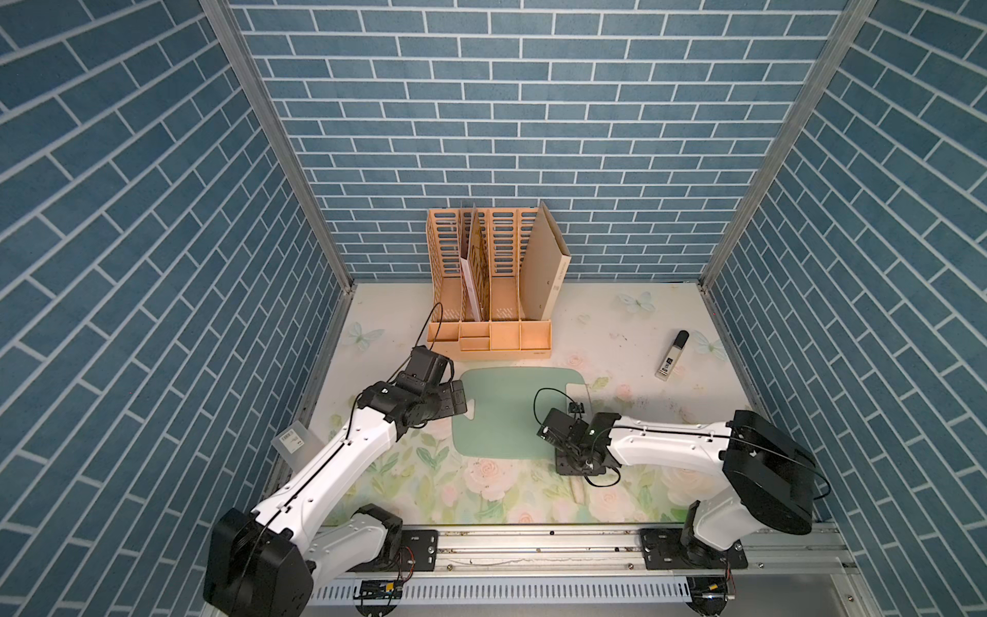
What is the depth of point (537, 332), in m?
1.02
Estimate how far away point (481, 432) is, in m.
0.91
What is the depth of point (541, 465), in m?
0.86
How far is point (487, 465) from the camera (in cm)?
86.2
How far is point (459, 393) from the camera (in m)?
0.75
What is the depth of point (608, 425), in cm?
62.0
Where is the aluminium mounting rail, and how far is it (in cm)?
(592, 569), 74.2 cm
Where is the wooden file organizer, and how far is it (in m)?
(475, 275), 0.924 m
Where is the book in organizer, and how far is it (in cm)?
(474, 268), 91.1 cm
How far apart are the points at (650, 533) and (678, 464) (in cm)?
32.4
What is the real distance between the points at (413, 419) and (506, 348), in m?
0.47
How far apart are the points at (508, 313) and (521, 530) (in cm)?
58.4
